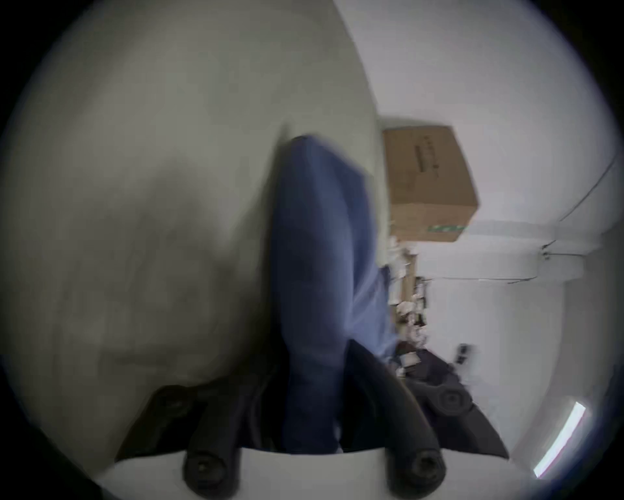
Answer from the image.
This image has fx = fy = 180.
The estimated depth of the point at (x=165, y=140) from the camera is 3.3 cm.
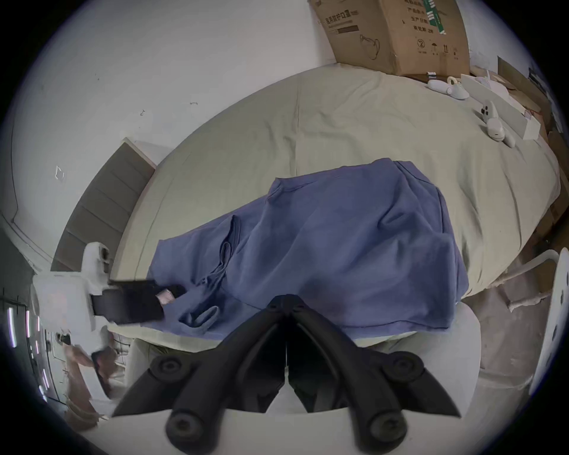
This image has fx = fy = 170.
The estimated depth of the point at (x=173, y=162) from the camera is 70.7 cm.
